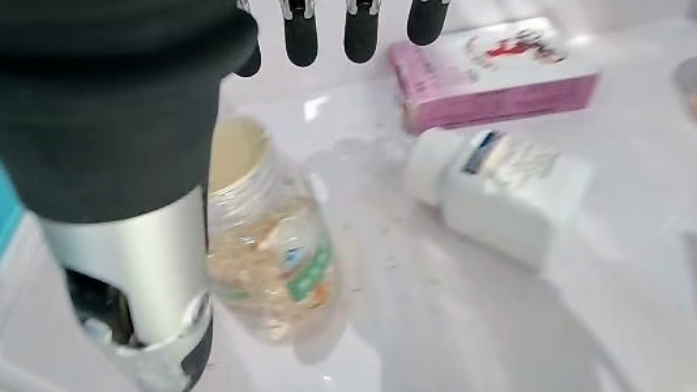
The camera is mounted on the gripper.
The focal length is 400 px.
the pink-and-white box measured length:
0.109 m
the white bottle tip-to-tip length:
0.071 m
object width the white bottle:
0.046 m
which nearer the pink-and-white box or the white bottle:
the white bottle
